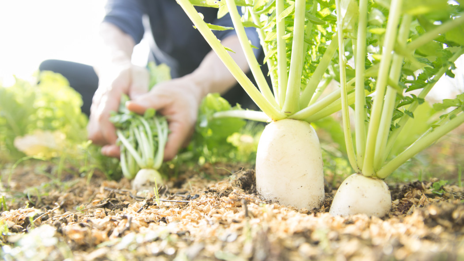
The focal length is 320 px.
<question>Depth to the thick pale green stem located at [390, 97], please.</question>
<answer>The distance from the camera to the thick pale green stem located at [390, 97] is 13.3 inches.</answer>
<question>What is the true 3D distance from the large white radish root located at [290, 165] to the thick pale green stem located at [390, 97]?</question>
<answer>The thick pale green stem located at [390, 97] lies at a distance from the large white radish root located at [290, 165] of about 5.4 inches.</answer>
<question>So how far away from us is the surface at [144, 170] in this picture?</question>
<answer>Looking through the camera, the surface at [144, 170] is about 21.9 inches away.</answer>
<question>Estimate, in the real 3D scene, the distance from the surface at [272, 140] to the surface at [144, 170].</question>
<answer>Straight-line distance, the surface at [272, 140] to the surface at [144, 170]: 10.3 inches.</answer>
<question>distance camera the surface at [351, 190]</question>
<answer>The camera is separated from the surface at [351, 190] by 14.2 inches.</answer>
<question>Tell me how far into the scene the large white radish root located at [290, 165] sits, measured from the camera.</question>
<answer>In camera coordinates, the large white radish root located at [290, 165] has a depth of 15.6 inches.</answer>
